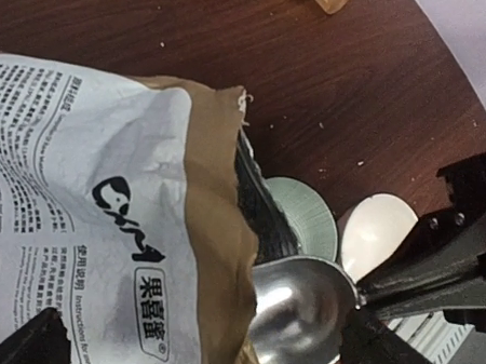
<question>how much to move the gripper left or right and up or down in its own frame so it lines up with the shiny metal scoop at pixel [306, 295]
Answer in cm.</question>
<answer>Shift 4.6 centimeters to the right and 3.7 centimeters down.</answer>
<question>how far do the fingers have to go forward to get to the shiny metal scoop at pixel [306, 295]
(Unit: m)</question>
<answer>0.046 meters forward.</answer>
